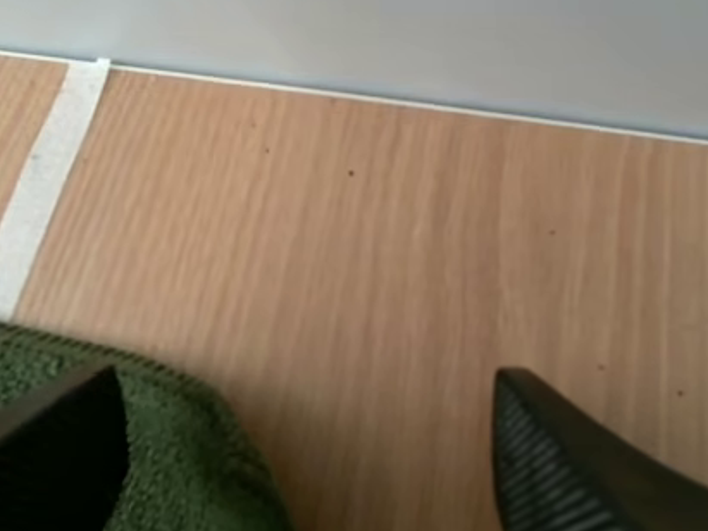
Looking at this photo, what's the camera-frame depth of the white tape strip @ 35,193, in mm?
160
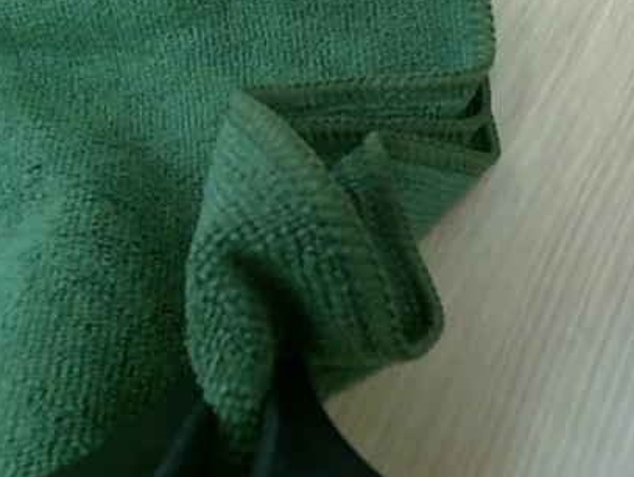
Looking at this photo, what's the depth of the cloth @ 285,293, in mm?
99
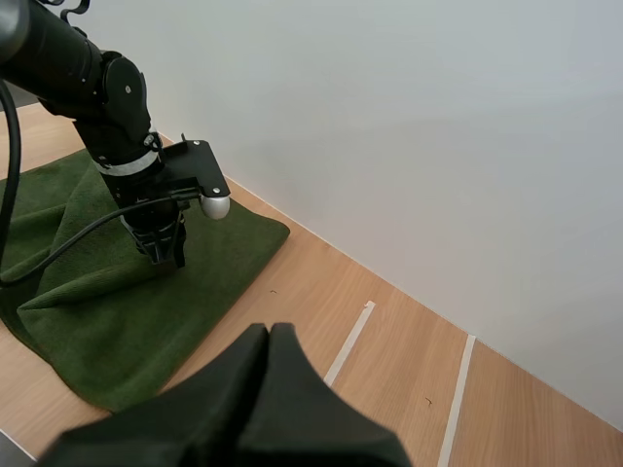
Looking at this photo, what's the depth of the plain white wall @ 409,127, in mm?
476
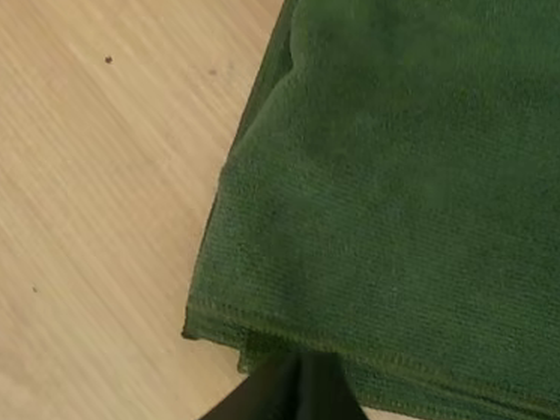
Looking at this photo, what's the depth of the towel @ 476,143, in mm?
254
